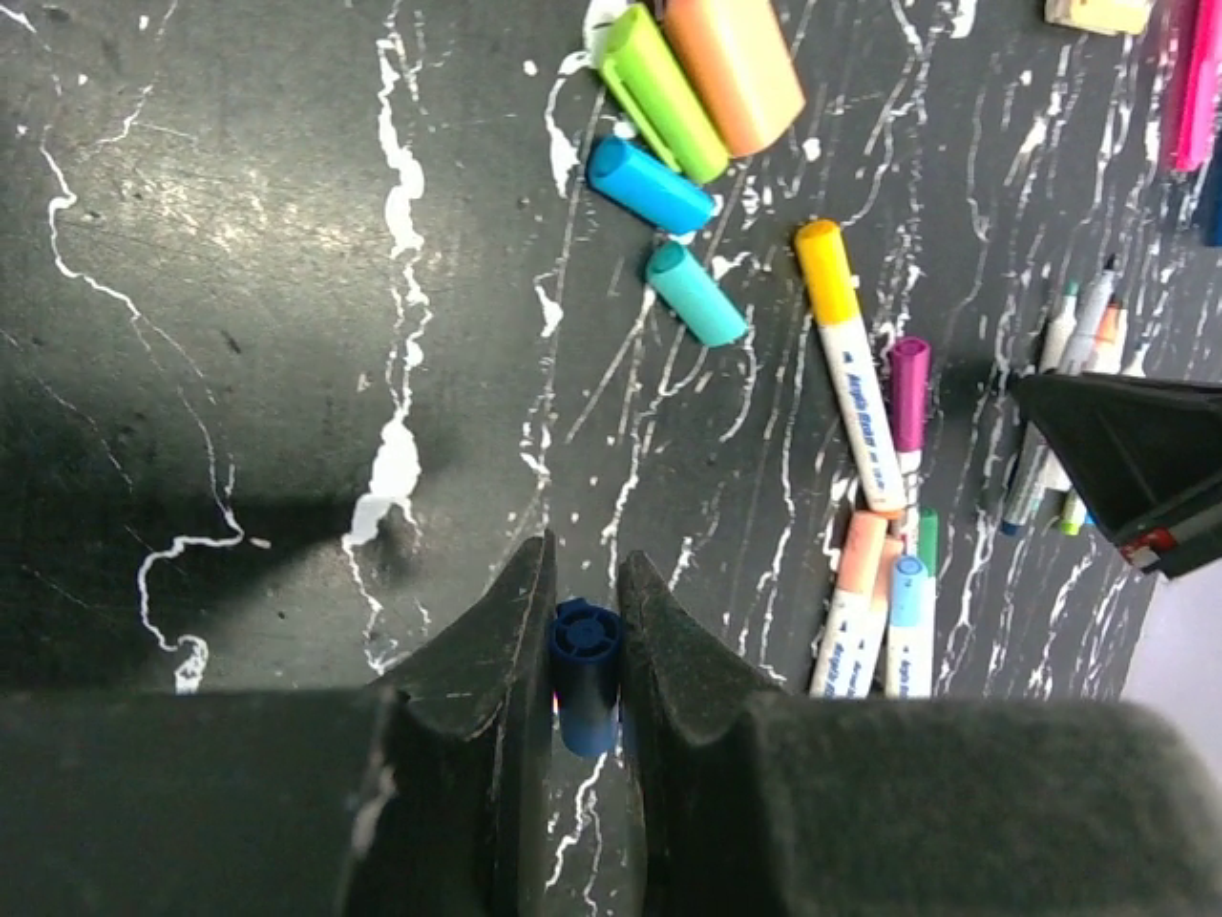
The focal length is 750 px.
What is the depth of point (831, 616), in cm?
28.6
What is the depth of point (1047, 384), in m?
0.33
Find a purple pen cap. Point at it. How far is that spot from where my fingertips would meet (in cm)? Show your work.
Where the fingertips would meet: at (588, 559), depth ~ 14.9 cm
Purple pen cap: at (909, 354), depth ~ 26.6 cm
Ahead = object depth - fingertip depth = 26.6 - 14.9 = 11.7 cm
Right of the fingertips ~ 11.3 cm
Down from the fingertips ~ -5.8 cm
Distance = sqrt(ahead**2 + right**2 + down**2) = sqrt(11.7**2 + 11.3**2 + (-5.8)**2) = 17.3 cm
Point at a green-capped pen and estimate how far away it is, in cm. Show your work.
Position in the image: (642, 75)
Edges: (631, 116), (689, 83)
Size in pixels = sqrt((689 - 631)**2 + (116 - 83)**2) = 67 px
Actual size ~ 1.5 cm
Distance from the camera = focal length * actual size / size in pixels = 750 * 1.5 / 67 = 16.8 cm
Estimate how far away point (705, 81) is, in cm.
17.0
